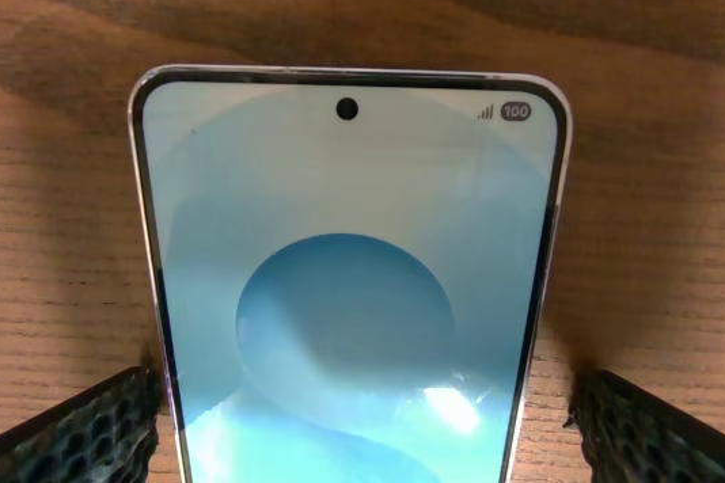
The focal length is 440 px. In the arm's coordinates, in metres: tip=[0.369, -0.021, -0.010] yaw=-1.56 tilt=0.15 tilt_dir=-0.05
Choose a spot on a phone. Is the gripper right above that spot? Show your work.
Phone: at (352, 186)
Where the gripper would land: (361, 395)
Error right in the picture ≈ -0.002 m
Error up in the picture ≈ 0.047 m
Picture right, in the arm's axes = (cos(yaw), sin(yaw)) = (cos(-1.56), sin(-1.56)) = (0.011, -1.000)
Picture up, in the arm's axes = (-sin(yaw), cos(yaw)) = (1.000, 0.011)
Move = error right × picture right + error up × picture up = -0.002 × (0.011, -1.000) + 0.047 × (1.000, 0.011) = (0.047, 0.003) m
Goal = tip + move = (0.369, -0.021) + (0.047, 0.003) = (0.416, -0.018) m
Distance to move = √(0.047² + 0.003²) = 0.047 m
Lined up (within 0.02 m)? 0.047 ≥ 0.02, so no
